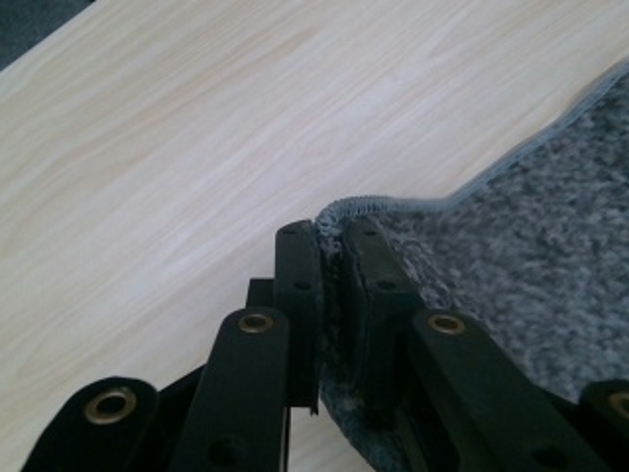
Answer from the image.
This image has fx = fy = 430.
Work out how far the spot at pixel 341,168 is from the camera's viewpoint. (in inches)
8.8 inches or so.
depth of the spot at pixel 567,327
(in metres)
The camera is 0.191 metres from the spot at pixel 567,327.
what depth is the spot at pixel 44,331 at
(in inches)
The depth is 8.8 inches.
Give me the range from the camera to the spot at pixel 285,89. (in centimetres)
That's 23.7 centimetres.
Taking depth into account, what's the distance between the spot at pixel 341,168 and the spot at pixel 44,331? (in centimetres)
Close to 18.4 centimetres.
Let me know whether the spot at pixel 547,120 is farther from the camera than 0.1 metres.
yes
